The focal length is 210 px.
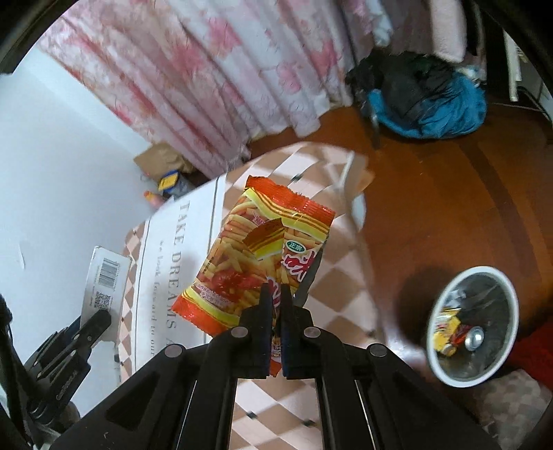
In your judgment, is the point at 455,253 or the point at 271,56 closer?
the point at 455,253

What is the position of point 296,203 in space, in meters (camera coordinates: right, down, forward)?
(0.015, -0.022, 0.149)

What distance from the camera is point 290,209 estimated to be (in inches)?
5.79

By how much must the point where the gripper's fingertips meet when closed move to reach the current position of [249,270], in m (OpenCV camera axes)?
(-0.017, -0.014, 0.005)

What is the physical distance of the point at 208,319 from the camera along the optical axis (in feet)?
0.410

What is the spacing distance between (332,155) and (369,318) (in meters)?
0.290

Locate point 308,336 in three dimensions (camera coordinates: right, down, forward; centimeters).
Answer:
(1.3, 4.1, 7.9)

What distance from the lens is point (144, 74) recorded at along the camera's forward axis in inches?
18.80

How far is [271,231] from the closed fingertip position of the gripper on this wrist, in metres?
0.041

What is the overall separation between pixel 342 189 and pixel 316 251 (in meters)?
0.281

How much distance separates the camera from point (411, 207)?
25.14 inches

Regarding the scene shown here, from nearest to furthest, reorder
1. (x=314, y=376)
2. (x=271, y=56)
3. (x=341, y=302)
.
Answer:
1. (x=314, y=376)
2. (x=341, y=302)
3. (x=271, y=56)

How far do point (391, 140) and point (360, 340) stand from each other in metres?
0.869

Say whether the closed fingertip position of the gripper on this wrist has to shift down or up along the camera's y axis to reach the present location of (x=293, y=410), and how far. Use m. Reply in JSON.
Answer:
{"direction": "down", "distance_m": 0.186}

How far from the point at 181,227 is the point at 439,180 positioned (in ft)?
2.853

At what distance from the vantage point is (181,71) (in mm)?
564

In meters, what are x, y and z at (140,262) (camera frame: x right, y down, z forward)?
(-0.326, 0.065, 0.440)

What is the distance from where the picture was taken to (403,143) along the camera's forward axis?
0.731 meters

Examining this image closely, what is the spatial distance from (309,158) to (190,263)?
0.277 metres

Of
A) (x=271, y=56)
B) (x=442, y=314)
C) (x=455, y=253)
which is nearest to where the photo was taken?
(x=442, y=314)

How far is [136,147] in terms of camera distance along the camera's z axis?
93.5 centimetres

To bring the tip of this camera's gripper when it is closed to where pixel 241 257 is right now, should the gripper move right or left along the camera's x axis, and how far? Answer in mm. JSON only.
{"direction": "left", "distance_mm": 22}

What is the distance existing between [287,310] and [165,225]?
1.413ft

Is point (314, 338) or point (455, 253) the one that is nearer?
point (314, 338)

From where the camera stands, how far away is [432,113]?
20.83 inches

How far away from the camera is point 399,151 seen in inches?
28.72
